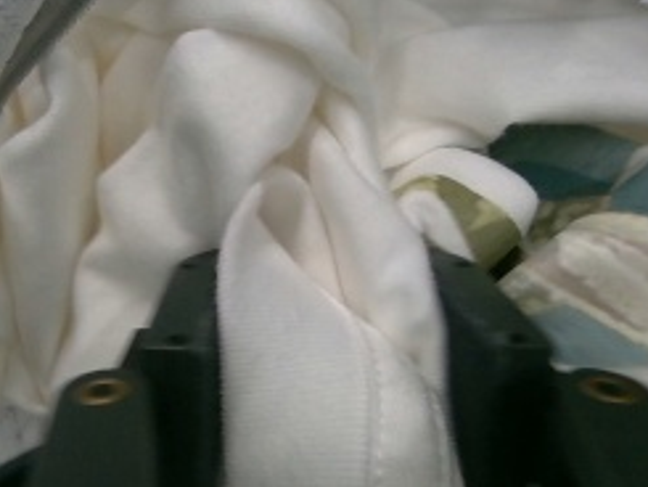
### Need depth of the spot at pixel [292, 75] from the camera.
94 millimetres

### How much is the distance from the spot @ [228, 146] to the spot at pixel [3, 242]?
46 millimetres

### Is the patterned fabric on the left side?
No, it's on the right.

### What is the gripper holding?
It is holding a bunched piece of white fabric between its jaws.

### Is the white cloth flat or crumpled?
The white cloth is crumpled into loose folds.

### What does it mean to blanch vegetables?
Boil briefly, then chill in ice water.

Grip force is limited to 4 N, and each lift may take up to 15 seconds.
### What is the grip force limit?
4 N

